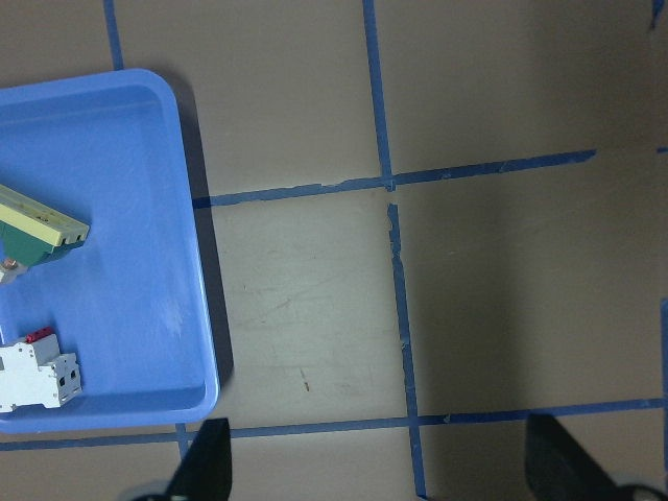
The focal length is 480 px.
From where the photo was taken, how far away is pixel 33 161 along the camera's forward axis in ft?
1.565

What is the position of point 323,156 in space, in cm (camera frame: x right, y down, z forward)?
(-1.3, -9.0, 45.3)

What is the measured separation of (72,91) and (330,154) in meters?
0.239

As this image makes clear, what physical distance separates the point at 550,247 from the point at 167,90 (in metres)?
0.375

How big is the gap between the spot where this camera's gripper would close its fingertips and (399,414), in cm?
34.2

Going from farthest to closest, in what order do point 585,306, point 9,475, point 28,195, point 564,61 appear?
point 9,475 → point 28,195 → point 585,306 → point 564,61

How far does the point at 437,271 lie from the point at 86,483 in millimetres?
440

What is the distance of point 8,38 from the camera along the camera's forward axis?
0.462 metres

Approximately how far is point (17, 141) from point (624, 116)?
1.873 ft

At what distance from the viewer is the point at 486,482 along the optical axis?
1.590 ft

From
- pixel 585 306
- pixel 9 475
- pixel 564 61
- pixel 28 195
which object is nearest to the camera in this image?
pixel 564 61

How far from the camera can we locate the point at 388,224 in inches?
17.98

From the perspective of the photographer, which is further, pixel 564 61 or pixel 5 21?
pixel 5 21

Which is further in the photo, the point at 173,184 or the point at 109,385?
the point at 109,385

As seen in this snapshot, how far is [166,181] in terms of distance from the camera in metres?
0.469

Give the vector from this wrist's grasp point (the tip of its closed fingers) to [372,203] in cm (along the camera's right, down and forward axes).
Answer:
(2.1, -10.4, 29.5)

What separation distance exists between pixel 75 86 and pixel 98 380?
0.292 m

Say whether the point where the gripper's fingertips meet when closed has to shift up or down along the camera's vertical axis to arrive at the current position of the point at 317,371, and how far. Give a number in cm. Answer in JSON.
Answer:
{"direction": "down", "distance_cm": 6.1}

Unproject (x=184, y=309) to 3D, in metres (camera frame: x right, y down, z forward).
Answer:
(-0.153, 0.057, 0.485)

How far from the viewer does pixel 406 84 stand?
17.22 inches

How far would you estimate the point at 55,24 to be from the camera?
457 millimetres

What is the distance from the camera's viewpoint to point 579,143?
43.2 cm

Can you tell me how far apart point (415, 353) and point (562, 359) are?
0.138m

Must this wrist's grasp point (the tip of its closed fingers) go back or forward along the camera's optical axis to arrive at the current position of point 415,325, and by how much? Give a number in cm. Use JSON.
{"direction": "forward", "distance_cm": 30.8}

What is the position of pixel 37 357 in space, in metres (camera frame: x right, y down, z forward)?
(-0.292, 0.102, 0.470)

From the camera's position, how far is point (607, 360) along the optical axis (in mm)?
457

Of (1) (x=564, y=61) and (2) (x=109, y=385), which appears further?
(2) (x=109, y=385)
